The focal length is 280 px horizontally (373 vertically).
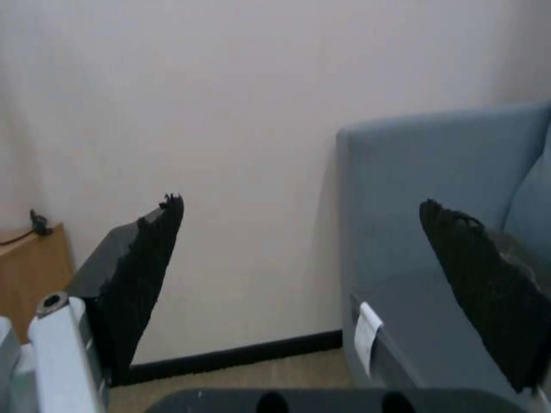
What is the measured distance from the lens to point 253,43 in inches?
31.55

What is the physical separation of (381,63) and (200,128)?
0.566 meters

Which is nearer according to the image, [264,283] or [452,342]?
[452,342]

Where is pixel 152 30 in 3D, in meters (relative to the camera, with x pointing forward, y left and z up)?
(0.774, 0.344, 0.373)

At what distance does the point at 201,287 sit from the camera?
90.6 cm

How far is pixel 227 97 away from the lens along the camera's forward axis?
2.691ft

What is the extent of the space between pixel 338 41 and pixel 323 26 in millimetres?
52

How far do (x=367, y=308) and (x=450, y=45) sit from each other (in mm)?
683

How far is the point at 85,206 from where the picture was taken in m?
0.833

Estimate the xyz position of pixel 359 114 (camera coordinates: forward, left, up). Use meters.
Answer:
(0.858, -0.256, 0.217)

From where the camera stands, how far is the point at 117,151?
0.818 metres

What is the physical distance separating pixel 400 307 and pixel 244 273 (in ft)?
1.620

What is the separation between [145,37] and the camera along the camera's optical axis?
0.775 m

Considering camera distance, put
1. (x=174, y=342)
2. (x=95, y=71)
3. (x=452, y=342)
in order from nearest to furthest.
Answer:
(x=452, y=342), (x=95, y=71), (x=174, y=342)

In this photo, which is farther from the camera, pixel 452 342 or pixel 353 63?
pixel 353 63

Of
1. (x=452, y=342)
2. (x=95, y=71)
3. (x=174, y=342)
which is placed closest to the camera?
(x=452, y=342)

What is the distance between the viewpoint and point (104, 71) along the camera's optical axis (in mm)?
781

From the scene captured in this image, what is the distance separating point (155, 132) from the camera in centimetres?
81.9

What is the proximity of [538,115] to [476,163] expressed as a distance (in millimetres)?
175

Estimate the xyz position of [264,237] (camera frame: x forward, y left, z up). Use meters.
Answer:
(0.900, 0.037, -0.072)

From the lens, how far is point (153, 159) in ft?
2.725

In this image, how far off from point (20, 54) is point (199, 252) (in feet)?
2.070

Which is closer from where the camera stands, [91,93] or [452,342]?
[452,342]
